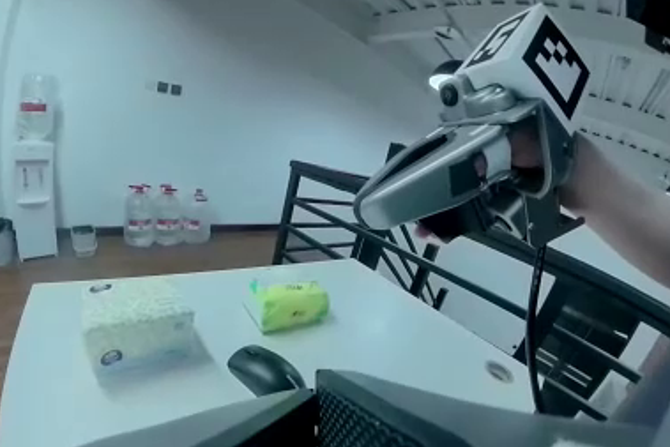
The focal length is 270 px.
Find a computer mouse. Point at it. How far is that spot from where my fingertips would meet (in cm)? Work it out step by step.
Where the fingertips would meet: pixel (323, 370), depth ≈ 11.0 cm
Computer mouse: pixel (266, 373), depth ≈ 31.4 cm
Ahead = object depth − fingertip depth = 31.4 − 11.0 = 20.4 cm
Right of the fingertips ≈ -5.7 cm
Down from the fingertips ≈ 10.5 cm
Straight-line distance = √(ahead² + right² + down²) = √(20.4² + (-5.7)² + 10.5²) = 23.6 cm
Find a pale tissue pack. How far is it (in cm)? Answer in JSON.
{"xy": [140, 320], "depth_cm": 27.9}
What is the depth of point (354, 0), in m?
2.561
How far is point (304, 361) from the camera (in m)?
0.395
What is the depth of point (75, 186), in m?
1.784
